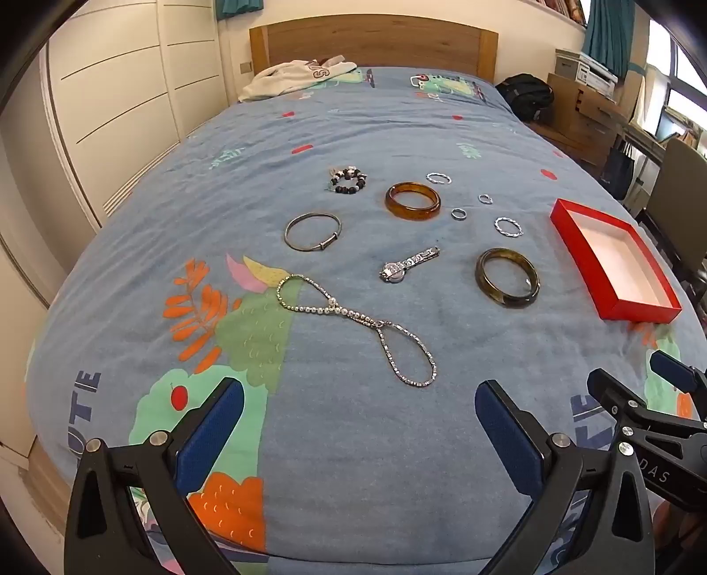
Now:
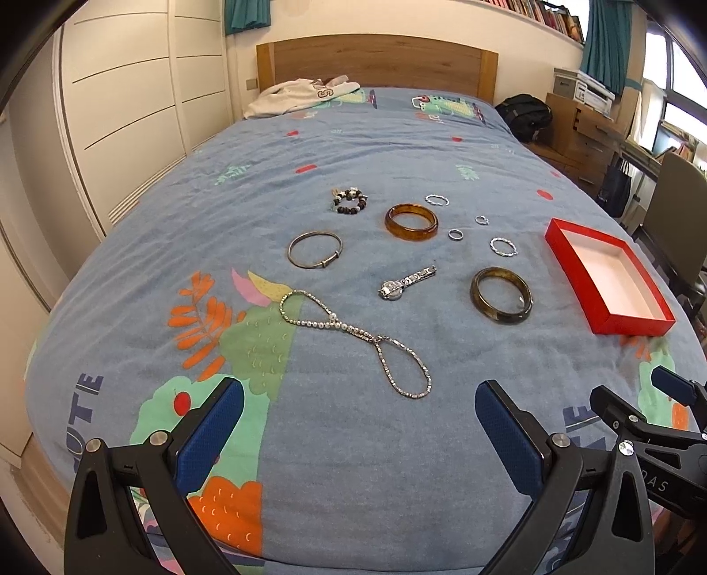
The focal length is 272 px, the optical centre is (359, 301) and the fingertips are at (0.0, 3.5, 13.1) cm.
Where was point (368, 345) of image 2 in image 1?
[370, 331]
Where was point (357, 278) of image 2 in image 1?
[357, 260]
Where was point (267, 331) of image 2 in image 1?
[264, 319]
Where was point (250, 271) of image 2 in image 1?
[246, 256]
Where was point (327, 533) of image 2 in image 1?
[331, 530]
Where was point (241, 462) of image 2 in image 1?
[241, 459]
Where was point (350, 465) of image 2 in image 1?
[353, 460]
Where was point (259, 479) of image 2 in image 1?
[260, 475]
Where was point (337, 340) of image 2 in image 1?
[338, 326]
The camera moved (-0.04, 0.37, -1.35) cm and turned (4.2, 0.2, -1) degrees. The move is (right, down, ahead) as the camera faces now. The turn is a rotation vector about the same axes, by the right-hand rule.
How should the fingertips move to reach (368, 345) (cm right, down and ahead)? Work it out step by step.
Same point in image 1: (370, 331)
Lens distortion: small
With the camera's turn undone = (370, 331) rotated by (-4.2, -0.2, 1) degrees = (368, 352)
Parallax in y = 352 - 345 = 7 px, too small to triangulate
Depth by eye ≈ 24.9 cm
Right of the camera = (x - centre x) * depth / focal length = (368 - 359) * 24.9 / 272 = 0.8 cm
Down from the camera = (y - centre y) * depth / focal length = (345 - 301) * 24.9 / 272 = 4.0 cm
Offset = (right, down, depth) - fingertips = (0.8, 4.0, 24.9) - (0.0, 3.5, 13.1) = (0.8, 0.5, 11.8) cm
Between the fingers? no
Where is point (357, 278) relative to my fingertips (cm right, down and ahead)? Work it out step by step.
Same point in image 1: (357, 260)
Lens distortion: small
With the camera's turn undone = (357, 260) rotated by (-4.2, -0.2, 1) degrees = (357, 280)
Parallax in y = 280 - 278 = 2 px, too small to triangulate
Depth by eye ≈ 30.3 cm
Right of the camera = (x - centre x) * depth / focal length = (357 - 359) * 30.3 / 272 = -0.2 cm
Down from the camera = (y - centre y) * depth / focal length = (278 - 301) * 30.3 / 272 = -2.6 cm
Offset = (right, down, depth) - fingertips = (-0.2, -2.6, 30.3) - (0.0, 3.5, 13.1) = (-0.2, -6.1, 17.2) cm
Between the fingers? no
